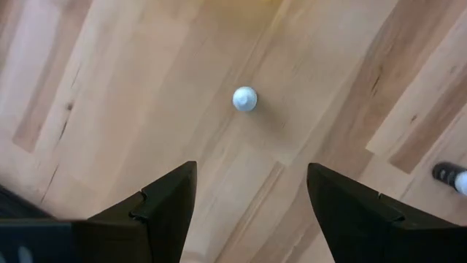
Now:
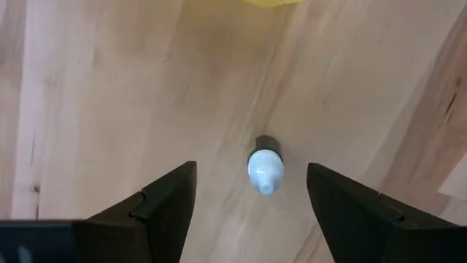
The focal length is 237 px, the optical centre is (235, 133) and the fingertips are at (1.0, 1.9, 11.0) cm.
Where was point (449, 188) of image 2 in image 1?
[372, 146]
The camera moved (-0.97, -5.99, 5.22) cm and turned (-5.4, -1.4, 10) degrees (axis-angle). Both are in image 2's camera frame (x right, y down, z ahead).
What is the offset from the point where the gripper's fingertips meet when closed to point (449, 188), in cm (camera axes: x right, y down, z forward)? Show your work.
Match in image 1: (372, 146)
Lens distortion: small
Without the rotation = (372, 146) rotated by (5.4, 1.4, -10) degrees = (379, 99)
Disparity in y = 99 - 188 = -89 px
Pixels from centre = 99 - 133 = -34 px
Depth = (focal length × move down - pixels from centre × move ahead) / disparity = (237 × (-5.99) - (-34) × 5.22) / (-89) = (-1419.63 - (-177.48)) / (-89) = -1242.15 / (-89) = 14.0 cm
Right of the camera ≈ 12.8 cm
Down from the camera ≈ 3.2 cm
From the fingertips = (right, down, depth) - fingertips = (12.8, 3.2, 14.0) - (1.0, 1.9, 11.0) = (11.8, 1.3, 3.0) cm
Between the fingers? no
